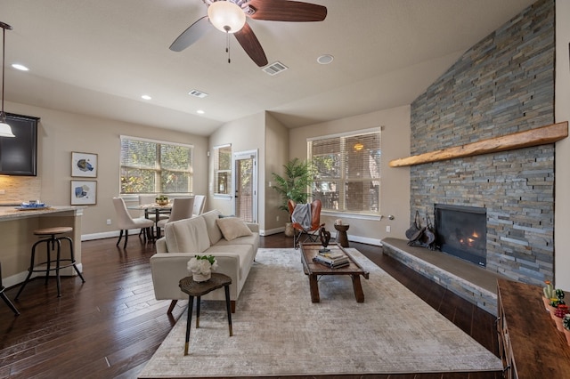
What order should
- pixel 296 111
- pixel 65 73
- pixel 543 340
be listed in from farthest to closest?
pixel 296 111, pixel 65 73, pixel 543 340

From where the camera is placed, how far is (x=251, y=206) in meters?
5.79

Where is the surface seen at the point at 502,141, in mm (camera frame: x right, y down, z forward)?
(2368, -528, 2393)

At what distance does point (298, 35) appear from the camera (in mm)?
2703

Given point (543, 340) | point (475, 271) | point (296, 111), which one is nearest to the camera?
point (543, 340)

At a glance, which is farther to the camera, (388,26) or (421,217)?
(421,217)

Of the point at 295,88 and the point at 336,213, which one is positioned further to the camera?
the point at 336,213

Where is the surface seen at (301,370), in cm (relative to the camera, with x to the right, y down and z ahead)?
(11, 121, 147)

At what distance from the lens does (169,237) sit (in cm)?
219

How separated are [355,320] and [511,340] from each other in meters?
1.18

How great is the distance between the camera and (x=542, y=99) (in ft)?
7.03

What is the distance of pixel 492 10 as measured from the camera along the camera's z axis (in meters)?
2.35

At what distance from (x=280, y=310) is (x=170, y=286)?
106 centimetres

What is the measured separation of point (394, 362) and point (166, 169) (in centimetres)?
654

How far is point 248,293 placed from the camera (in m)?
2.53

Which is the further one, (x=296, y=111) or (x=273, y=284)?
(x=296, y=111)

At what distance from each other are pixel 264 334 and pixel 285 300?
22.6 inches

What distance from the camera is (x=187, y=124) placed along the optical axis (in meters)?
6.12

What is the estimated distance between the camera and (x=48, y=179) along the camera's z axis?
14.8ft

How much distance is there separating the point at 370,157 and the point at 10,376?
17.8ft

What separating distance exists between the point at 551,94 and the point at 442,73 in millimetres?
1714

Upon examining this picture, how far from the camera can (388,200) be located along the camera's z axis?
4.62 meters

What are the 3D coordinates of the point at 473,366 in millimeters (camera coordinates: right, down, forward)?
(1295, 1215, 1513)
